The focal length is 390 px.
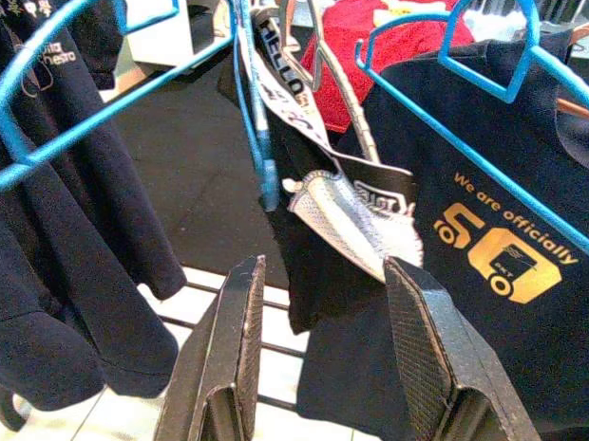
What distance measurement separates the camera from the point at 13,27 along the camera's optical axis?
363 mm

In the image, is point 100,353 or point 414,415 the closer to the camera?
point 414,415

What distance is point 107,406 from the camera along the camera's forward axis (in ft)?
2.819

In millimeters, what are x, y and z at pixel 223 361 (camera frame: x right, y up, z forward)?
(-13, -27, 73)

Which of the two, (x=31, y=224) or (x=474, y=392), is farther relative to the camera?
(x=31, y=224)

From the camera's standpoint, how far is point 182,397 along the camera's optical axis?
0.223 ft

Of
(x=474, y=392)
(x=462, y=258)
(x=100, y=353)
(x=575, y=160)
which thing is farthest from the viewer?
(x=100, y=353)

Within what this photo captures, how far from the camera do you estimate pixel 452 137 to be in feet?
0.985

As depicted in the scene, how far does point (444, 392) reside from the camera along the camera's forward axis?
7.2cm

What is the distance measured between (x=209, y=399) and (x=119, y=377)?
62.5cm

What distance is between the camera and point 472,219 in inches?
13.80

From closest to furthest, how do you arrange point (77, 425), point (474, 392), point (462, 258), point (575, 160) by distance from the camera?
point (474, 392) < point (575, 160) < point (462, 258) < point (77, 425)

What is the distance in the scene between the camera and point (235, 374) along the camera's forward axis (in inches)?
2.78

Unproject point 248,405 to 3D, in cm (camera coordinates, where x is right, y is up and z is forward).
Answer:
(-0.9, -3.6, 7.5)

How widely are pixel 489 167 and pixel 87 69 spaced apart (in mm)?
440

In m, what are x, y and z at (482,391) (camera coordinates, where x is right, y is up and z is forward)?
(0.033, -0.030, 0.068)

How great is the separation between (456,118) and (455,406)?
0.948 feet

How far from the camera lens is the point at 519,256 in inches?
12.95

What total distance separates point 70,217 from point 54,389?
7.49 inches

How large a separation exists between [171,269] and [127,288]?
0.442 ft

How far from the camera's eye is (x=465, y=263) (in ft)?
1.204

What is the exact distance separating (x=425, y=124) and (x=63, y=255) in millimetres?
407

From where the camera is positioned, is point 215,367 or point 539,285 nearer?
point 215,367
